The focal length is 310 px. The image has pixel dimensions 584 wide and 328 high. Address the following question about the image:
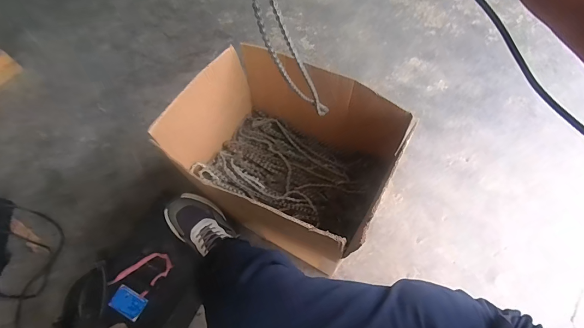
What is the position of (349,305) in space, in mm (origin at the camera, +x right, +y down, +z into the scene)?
(67, 166, 359)

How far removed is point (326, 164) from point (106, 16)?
1.212m

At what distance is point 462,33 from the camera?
118.4 cm

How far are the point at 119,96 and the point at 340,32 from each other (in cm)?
88.5

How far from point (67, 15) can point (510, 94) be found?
1.770 meters

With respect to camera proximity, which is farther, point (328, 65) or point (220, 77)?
point (328, 65)

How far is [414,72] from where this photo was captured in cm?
114.4

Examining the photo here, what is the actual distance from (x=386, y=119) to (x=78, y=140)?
104.3cm

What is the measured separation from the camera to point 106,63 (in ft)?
4.108

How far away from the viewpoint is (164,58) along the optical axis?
122.1 centimetres

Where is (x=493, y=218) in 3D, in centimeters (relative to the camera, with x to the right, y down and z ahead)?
(57.4, 15.5, 87.6)

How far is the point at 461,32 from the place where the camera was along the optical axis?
118.6 centimetres

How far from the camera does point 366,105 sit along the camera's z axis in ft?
2.237

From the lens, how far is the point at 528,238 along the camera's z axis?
847 millimetres

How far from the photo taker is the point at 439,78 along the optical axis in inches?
43.92

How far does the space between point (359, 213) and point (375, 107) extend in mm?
254

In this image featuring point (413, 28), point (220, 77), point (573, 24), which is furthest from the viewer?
point (413, 28)

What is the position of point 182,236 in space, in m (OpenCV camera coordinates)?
(-0.240, 0.160, 0.674)

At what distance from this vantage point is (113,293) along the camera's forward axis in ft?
2.302

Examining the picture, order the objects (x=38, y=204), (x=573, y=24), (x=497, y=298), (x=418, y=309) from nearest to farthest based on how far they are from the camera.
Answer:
1. (x=573, y=24)
2. (x=418, y=309)
3. (x=497, y=298)
4. (x=38, y=204)

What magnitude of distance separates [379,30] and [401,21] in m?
0.102

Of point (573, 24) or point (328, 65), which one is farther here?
point (328, 65)

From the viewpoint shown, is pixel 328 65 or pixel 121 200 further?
pixel 328 65
